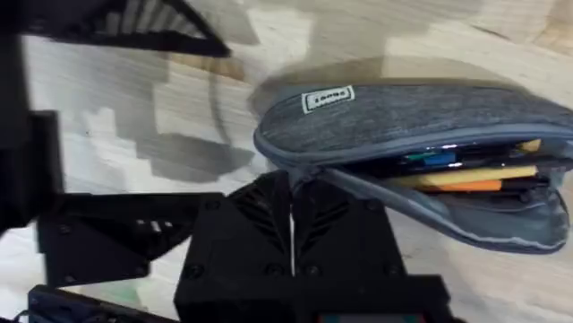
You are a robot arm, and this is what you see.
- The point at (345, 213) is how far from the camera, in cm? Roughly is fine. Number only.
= 16
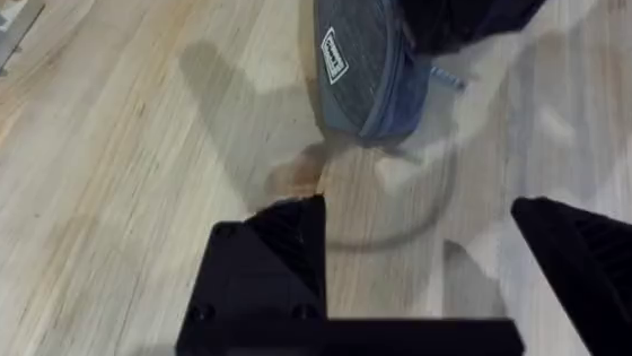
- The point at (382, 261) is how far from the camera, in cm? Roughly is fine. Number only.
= 29
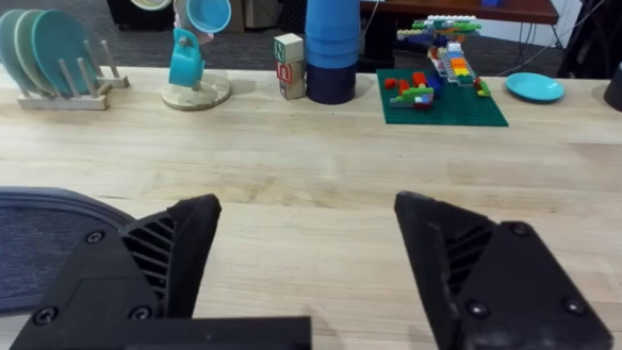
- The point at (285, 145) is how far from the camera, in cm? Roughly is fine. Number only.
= 49
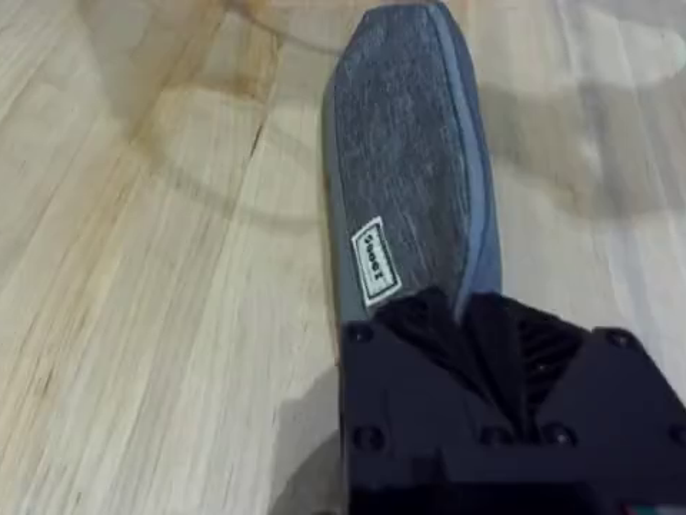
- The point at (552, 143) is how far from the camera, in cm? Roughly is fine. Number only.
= 38
